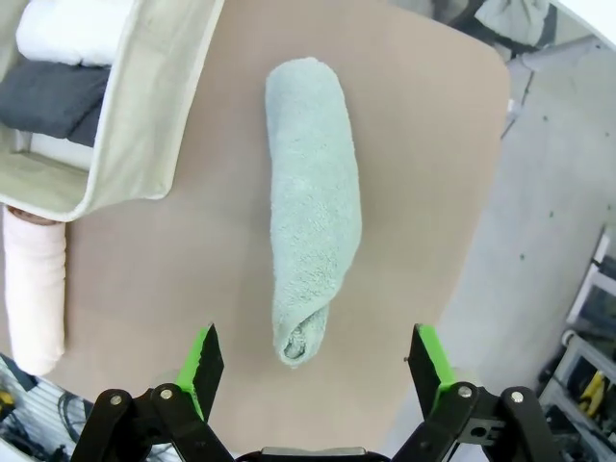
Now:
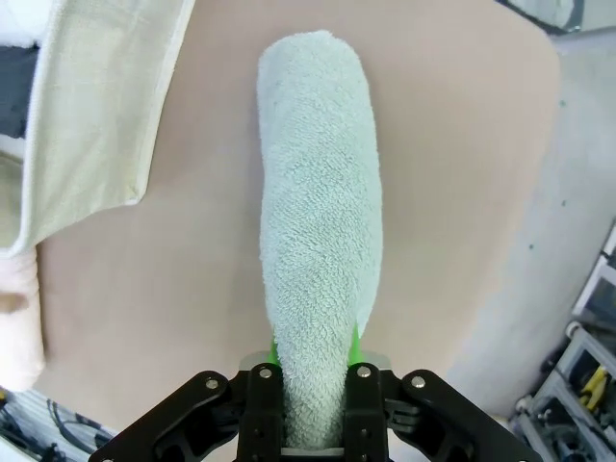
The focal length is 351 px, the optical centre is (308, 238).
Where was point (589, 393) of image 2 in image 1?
[588, 399]
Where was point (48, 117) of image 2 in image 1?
[114, 113]
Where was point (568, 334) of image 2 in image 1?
[564, 342]
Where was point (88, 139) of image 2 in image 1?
[136, 134]
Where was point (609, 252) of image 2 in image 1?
[600, 260]
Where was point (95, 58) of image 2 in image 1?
[146, 74]
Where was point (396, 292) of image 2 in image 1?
[378, 269]
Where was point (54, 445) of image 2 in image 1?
[62, 446]
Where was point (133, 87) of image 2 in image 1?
[167, 100]
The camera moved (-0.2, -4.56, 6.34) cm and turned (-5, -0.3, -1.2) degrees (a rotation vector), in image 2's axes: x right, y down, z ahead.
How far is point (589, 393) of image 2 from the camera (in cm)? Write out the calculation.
In image 1: (588, 399)
Lens distortion: too large to triangulate
Estimated depth ≈ 122.8 cm
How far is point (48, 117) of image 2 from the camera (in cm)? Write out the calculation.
In image 1: (114, 113)
Lens distortion: too large to triangulate
Estimated depth ≈ 12.8 cm
